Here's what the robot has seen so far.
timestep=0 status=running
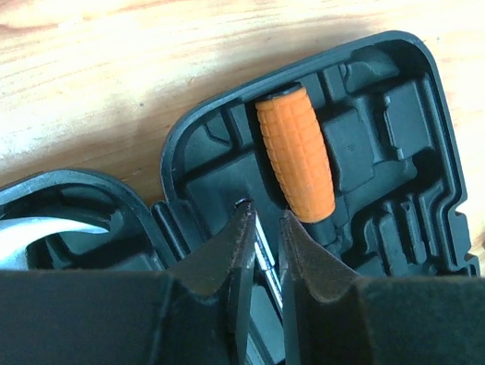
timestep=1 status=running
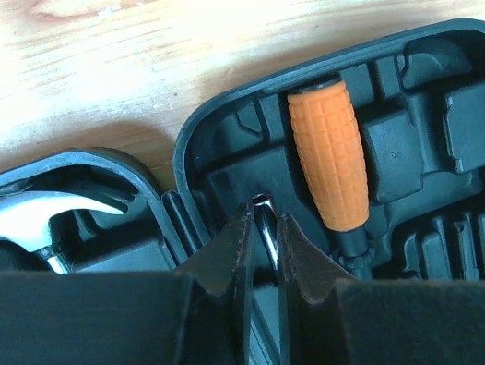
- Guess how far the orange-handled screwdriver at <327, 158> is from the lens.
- Close to 141 mm.
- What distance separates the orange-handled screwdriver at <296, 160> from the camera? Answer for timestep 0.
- I'd estimate 157 mm.
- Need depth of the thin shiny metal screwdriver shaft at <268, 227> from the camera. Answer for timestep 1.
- Somewhere near 155 mm.
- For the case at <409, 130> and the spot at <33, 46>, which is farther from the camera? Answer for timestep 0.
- The case at <409, 130> is deeper.
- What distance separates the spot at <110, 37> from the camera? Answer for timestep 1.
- The camera is 149 mm from the spot at <110, 37>.
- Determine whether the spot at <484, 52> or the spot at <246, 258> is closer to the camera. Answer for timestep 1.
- The closer one is the spot at <246, 258>.
